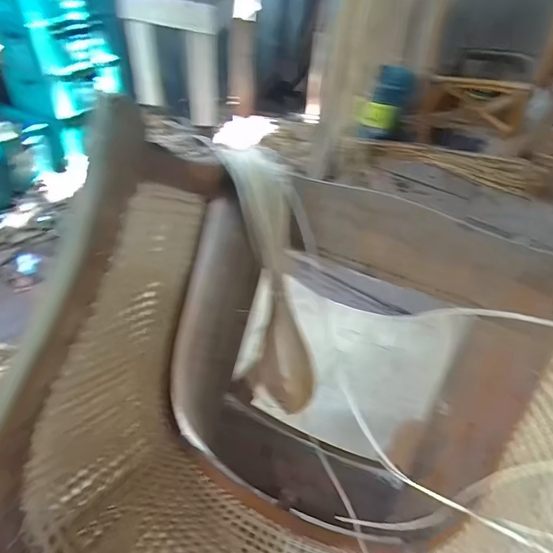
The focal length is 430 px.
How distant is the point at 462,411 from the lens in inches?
24.79

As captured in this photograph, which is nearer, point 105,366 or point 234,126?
point 105,366

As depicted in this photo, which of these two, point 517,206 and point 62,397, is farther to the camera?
point 517,206

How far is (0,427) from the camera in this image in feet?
1.39

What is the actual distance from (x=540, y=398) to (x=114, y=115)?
0.54 m

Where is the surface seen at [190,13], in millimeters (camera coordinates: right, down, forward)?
(-378, -1150, 1883)

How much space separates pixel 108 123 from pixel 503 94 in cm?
208.8

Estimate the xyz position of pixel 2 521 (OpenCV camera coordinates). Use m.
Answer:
(-0.281, 0.250, 0.441)

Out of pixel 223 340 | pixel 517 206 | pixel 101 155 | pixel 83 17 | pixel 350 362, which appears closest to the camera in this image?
pixel 101 155

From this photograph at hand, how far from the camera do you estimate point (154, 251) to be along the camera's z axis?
526 mm

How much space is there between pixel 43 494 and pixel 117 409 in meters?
0.13

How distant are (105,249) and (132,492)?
0.36 metres

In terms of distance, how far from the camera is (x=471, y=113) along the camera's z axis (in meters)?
2.09

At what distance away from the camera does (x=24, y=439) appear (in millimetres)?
447

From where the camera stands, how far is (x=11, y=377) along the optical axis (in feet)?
1.40

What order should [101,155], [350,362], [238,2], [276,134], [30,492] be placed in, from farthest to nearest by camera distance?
[276,134] > [238,2] > [350,362] > [30,492] > [101,155]

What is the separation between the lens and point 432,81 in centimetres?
208.3

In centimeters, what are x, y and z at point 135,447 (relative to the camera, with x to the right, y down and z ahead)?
(-20.5, 25.0, 62.8)

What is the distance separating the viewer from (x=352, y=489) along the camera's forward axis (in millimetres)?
682

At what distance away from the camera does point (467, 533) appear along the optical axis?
21.52 inches

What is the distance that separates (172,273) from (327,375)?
2.269ft

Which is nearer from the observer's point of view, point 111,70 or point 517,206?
point 517,206

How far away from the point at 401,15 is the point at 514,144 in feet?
3.05
